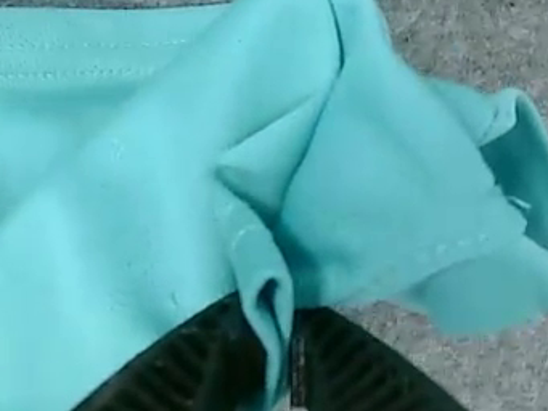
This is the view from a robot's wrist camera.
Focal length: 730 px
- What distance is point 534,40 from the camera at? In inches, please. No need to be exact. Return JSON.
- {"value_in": 8}
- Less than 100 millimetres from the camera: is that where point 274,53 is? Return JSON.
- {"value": false}
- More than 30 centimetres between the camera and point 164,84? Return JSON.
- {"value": false}
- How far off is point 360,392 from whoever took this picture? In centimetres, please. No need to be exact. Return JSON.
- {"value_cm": 11}
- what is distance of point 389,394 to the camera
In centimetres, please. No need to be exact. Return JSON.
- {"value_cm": 10}
